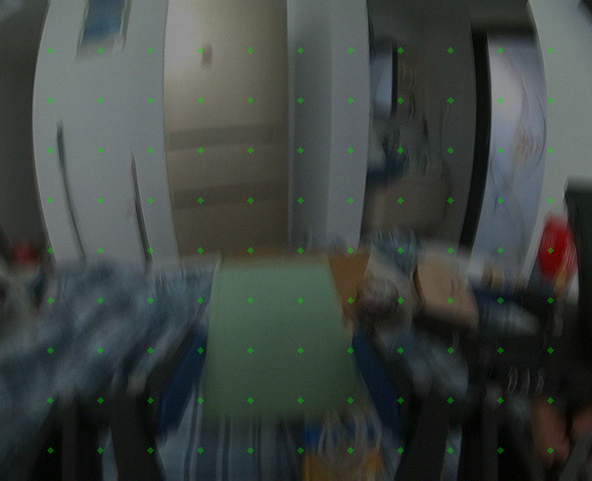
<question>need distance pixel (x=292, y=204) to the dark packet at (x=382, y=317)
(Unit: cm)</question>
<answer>Approximately 156.3 cm.</answer>
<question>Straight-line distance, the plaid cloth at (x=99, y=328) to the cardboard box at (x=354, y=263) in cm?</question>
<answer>roughly 38.2 cm</answer>
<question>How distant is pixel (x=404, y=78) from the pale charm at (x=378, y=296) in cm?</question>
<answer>Just about 214.6 cm.</answer>
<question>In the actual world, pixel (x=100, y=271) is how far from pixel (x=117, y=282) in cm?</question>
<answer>Looks like 3.4 cm.</answer>
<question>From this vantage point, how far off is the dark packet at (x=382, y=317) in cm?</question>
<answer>Close to 28.8 cm.</answer>
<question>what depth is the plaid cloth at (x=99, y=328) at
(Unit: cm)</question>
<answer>It's about 23.7 cm away.</answer>
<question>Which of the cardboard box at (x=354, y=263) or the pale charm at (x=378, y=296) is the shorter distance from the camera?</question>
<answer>The pale charm is the nearer one.</answer>
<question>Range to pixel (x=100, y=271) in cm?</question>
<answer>Around 32.9 cm.</answer>
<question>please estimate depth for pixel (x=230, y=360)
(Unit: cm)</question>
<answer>Roughly 10.6 cm from the viewpoint.</answer>
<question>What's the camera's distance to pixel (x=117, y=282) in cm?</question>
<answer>Depth: 34.3 cm.</answer>
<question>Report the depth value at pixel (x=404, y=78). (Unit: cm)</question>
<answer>Estimated at 173.5 cm.</answer>
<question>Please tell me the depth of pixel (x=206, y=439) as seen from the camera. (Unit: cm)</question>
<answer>Close to 15.7 cm.</answer>
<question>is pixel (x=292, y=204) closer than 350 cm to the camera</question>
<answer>yes</answer>
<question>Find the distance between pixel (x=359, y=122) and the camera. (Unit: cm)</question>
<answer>I'd say 129.1 cm.</answer>
